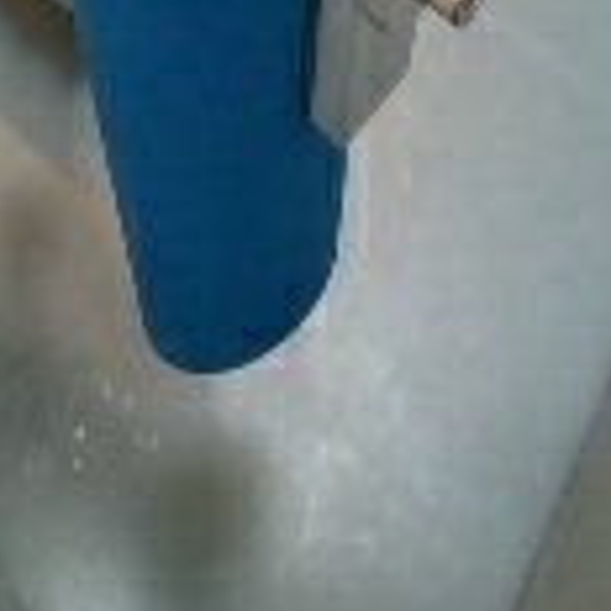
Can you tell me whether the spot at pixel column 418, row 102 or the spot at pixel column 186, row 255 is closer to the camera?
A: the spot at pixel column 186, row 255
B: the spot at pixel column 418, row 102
A: the spot at pixel column 186, row 255

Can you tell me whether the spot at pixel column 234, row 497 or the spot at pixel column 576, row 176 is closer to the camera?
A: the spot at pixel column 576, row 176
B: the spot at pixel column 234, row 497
B: the spot at pixel column 234, row 497

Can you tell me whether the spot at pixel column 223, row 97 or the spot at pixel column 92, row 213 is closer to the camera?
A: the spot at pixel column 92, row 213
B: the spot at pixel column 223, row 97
B: the spot at pixel column 223, row 97

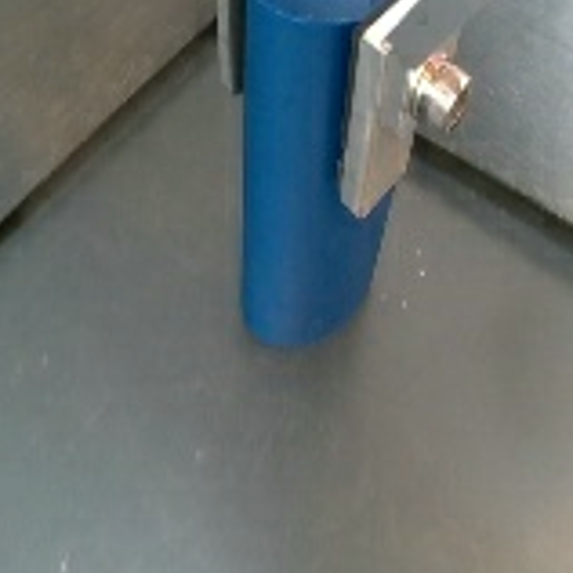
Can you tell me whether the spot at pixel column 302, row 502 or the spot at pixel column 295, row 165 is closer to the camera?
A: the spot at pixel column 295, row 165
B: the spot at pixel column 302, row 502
A: the spot at pixel column 295, row 165

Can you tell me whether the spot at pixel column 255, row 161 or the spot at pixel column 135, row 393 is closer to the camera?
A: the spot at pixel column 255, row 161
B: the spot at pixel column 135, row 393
A: the spot at pixel column 255, row 161

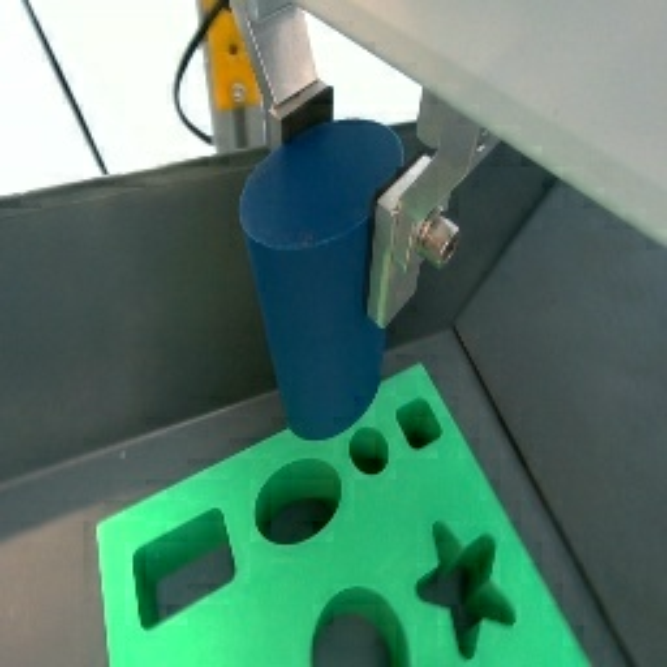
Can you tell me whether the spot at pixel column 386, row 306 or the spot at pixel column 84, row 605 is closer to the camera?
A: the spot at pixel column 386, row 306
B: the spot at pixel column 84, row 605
A: the spot at pixel column 386, row 306

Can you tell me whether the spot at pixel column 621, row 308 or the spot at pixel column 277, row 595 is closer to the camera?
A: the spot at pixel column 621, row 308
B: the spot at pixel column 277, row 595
B: the spot at pixel column 277, row 595

